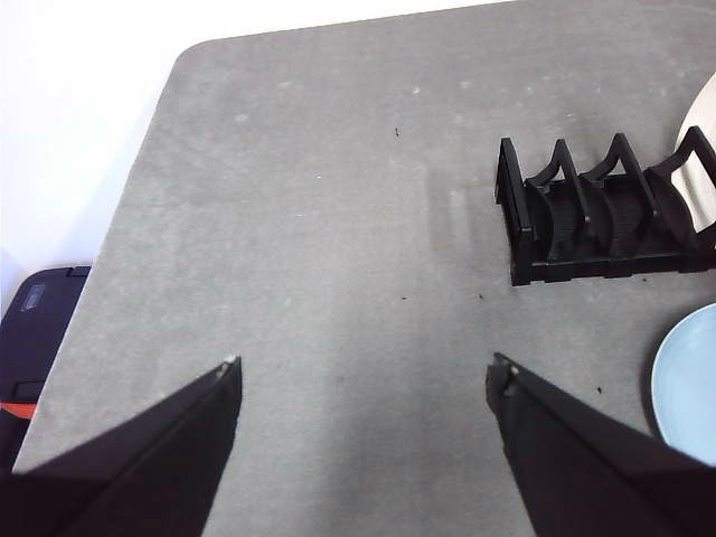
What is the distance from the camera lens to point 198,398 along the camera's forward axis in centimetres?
10.3

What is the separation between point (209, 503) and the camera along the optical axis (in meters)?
0.110

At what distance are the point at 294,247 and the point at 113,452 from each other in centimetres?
46.5

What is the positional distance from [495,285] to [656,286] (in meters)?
0.139

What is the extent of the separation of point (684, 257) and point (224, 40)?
733 mm

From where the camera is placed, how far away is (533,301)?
0.465 m

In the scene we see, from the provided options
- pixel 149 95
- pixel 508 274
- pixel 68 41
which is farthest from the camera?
pixel 149 95

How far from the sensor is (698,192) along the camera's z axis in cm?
48.2

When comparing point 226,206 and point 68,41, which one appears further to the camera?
point 68,41

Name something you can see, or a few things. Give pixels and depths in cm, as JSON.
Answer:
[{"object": "rack", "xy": [583, 224], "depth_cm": 43.0}, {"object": "cream-white plate", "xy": [698, 158], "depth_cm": 45.9}]

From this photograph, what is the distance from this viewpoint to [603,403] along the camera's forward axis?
1.318 feet

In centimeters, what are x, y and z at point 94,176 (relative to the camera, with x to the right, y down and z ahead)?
(-50.7, -17.4, 95.3)

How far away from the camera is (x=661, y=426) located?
368 mm

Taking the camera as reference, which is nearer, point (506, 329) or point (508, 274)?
point (506, 329)

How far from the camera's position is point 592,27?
70.8 centimetres

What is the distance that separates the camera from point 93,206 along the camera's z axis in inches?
39.92

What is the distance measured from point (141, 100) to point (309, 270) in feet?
1.713

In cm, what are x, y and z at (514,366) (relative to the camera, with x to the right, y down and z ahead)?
(3.6, 2.3, 12.3)
